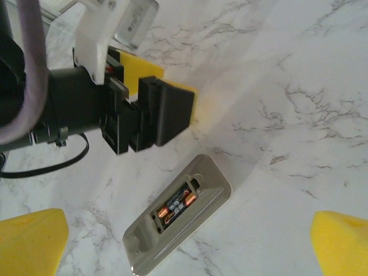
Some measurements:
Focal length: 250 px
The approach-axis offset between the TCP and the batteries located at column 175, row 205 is 10.4 cm.
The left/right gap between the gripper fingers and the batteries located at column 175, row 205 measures 1.3 cm left.
